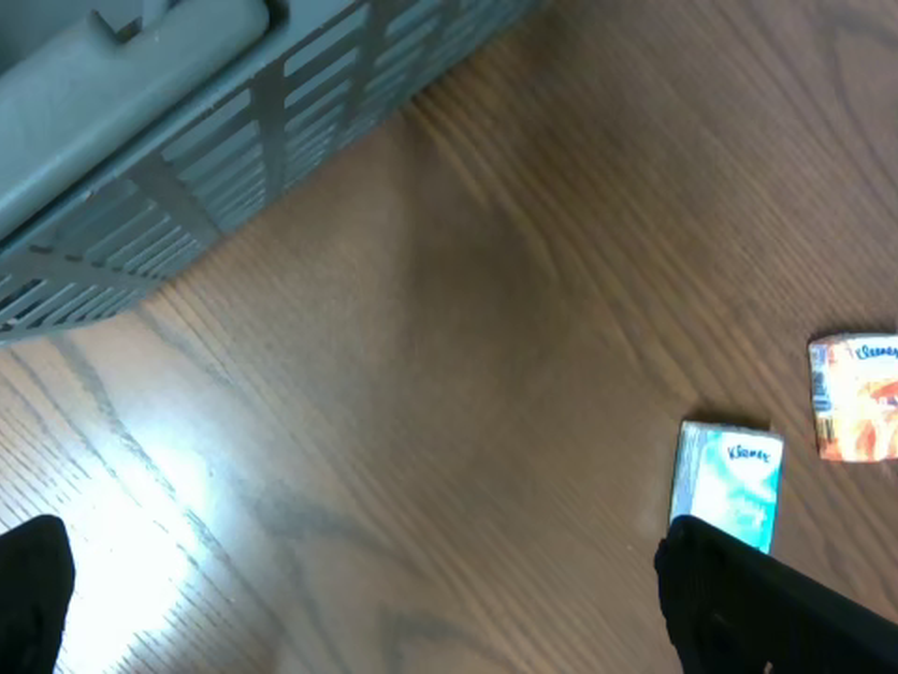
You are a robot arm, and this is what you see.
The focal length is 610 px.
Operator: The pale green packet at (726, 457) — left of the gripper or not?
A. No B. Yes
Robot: A. No
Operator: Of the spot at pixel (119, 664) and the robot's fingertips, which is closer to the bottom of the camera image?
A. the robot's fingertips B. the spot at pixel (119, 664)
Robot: B. the spot at pixel (119, 664)
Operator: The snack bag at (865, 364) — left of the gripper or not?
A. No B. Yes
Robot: A. No
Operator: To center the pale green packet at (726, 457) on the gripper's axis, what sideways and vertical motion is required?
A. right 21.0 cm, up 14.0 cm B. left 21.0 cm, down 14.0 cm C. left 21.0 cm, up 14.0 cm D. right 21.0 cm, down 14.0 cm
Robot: D. right 21.0 cm, down 14.0 cm
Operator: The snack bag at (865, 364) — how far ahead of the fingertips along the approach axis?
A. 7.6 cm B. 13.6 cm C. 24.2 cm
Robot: C. 24.2 cm
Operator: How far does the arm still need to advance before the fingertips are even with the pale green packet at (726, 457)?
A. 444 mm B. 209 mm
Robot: B. 209 mm
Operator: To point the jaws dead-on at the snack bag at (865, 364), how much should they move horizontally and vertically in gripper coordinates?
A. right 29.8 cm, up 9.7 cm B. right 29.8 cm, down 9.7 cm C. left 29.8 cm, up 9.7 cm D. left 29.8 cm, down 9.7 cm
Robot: B. right 29.8 cm, down 9.7 cm
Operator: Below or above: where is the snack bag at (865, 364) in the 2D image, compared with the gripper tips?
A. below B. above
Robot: B. above
